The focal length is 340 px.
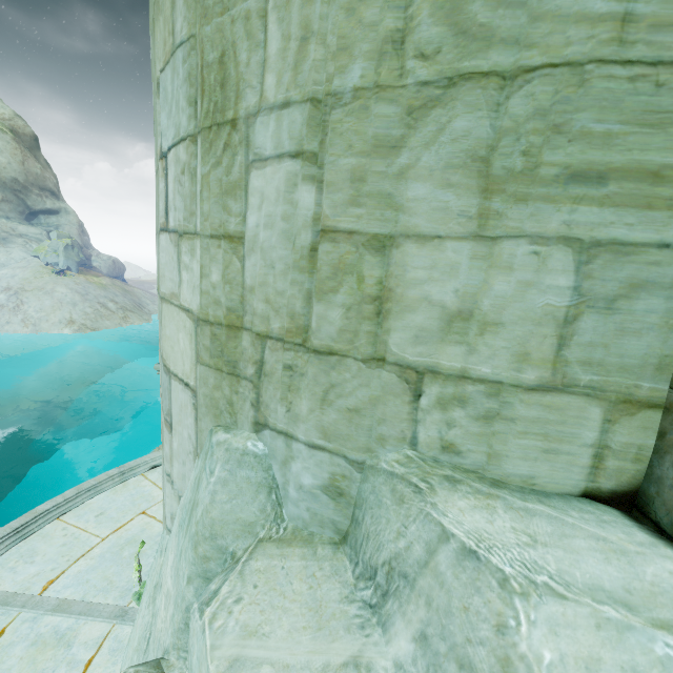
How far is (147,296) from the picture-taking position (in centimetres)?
6103

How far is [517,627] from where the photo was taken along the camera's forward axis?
2.21 ft

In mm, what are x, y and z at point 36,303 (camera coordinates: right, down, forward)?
(-36329, -4008, 40719)

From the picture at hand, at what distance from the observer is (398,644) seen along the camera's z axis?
885mm

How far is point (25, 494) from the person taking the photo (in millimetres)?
16906

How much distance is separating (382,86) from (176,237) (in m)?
1.22

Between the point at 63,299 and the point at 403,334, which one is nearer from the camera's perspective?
the point at 403,334

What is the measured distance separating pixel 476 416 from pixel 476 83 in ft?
2.91

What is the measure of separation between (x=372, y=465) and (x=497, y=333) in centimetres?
57

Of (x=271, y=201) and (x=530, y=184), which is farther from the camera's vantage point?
(x=271, y=201)

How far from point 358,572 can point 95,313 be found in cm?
5347

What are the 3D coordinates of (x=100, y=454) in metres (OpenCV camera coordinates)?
(-12.49, 6.26, 17.80)

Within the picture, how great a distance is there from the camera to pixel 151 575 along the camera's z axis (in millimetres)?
2285

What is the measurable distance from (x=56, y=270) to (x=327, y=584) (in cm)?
5821

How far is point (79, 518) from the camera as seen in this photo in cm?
679

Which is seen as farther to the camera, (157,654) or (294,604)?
(157,654)

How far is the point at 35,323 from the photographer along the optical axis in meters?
39.4

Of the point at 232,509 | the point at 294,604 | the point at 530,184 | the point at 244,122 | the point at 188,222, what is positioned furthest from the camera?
the point at 188,222

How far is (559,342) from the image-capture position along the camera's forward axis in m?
0.89

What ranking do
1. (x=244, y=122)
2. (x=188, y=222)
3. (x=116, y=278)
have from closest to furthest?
1. (x=244, y=122)
2. (x=188, y=222)
3. (x=116, y=278)

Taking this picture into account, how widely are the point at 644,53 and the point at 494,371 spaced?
0.78 meters

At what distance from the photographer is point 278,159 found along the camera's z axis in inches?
45.2

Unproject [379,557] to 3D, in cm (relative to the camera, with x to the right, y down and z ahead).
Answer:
(13, 67, 102)
